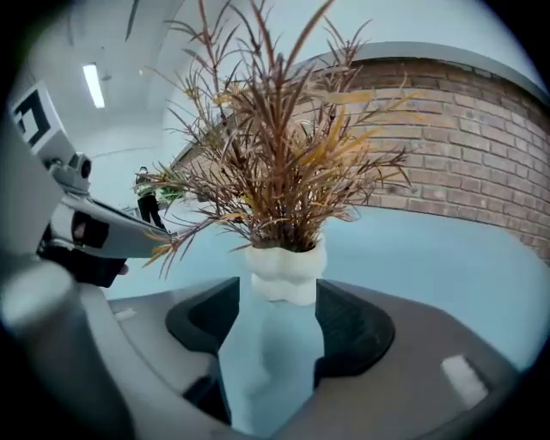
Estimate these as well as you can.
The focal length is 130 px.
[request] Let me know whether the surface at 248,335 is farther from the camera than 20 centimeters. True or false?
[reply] False
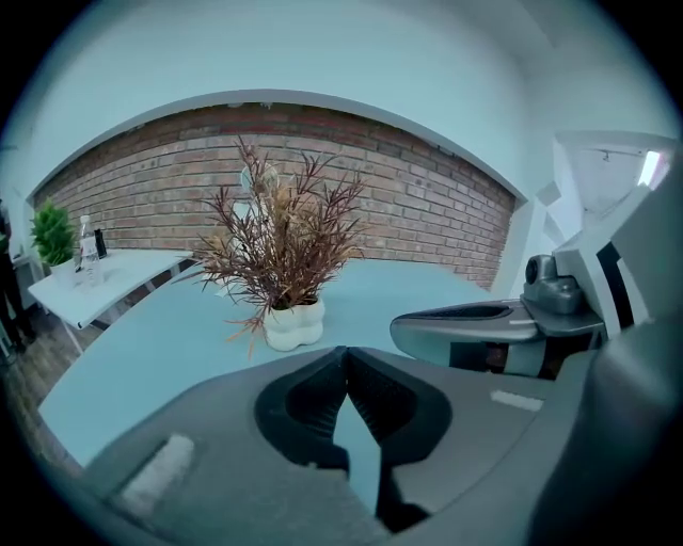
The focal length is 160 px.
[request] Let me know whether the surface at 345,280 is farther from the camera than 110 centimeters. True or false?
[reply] False
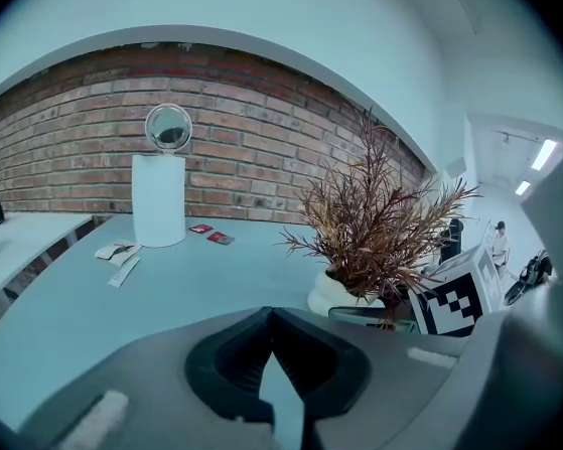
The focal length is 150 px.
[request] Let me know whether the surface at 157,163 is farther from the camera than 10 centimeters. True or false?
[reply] True
